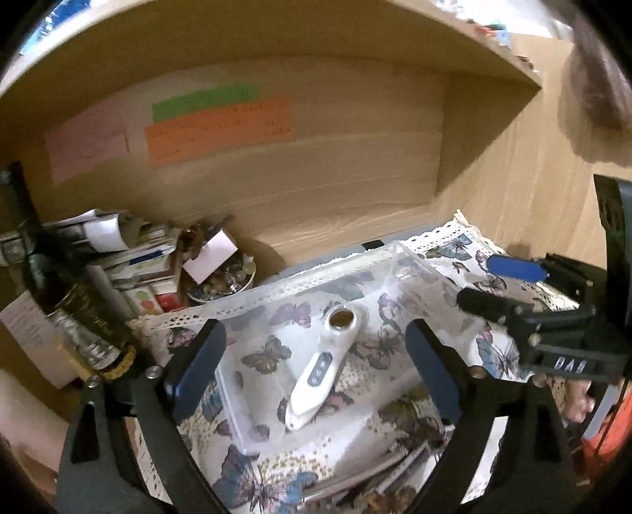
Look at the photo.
The spot at (162, 341) has a depth from the camera of 26 cm.
The real-world distance between the spot at (252, 303) and the spot at (162, 341) is approximately 14 cm.
The camera's distance to the spot at (471, 257) comes out to 40 cm.
Depth comparison of the spot at (468, 388) and the spot at (252, 303): the farther is the spot at (252, 303).
